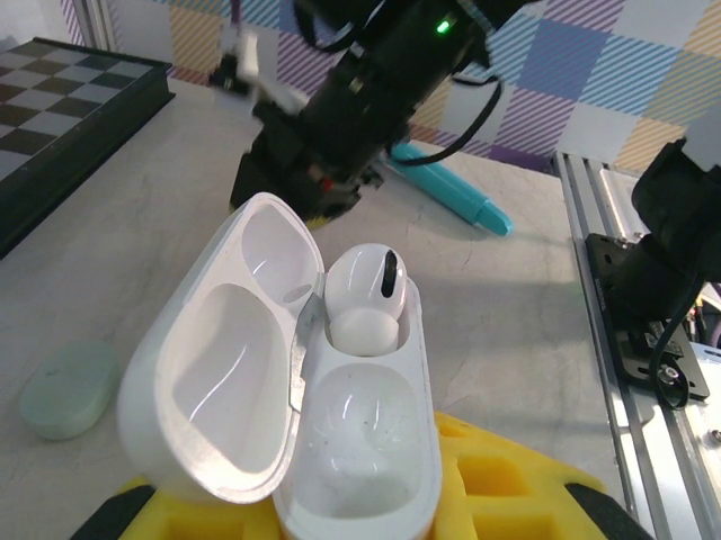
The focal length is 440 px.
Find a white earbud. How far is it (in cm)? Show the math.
Position in the image: (366, 280)
Edges: (365, 244), (365, 356)
Apparent size = 356 - 244 = 112 px
Physical size ~ 2.0 cm
Depth = focal length * physical size / apparent size = 440 * 2.0 / 112 = 7.9 cm
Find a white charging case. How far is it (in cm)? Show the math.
Position in the image: (346, 461)
Edges: (164, 309), (441, 482)
Apparent size = sqrt((441 - 164)**2 + (482 - 309)**2) = 327 px
Physical size ~ 4.2 cm
Depth = focal length * physical size / apparent size = 440 * 4.2 / 327 = 5.7 cm
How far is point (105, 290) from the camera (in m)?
0.34
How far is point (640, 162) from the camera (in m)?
0.64
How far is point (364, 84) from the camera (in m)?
0.25
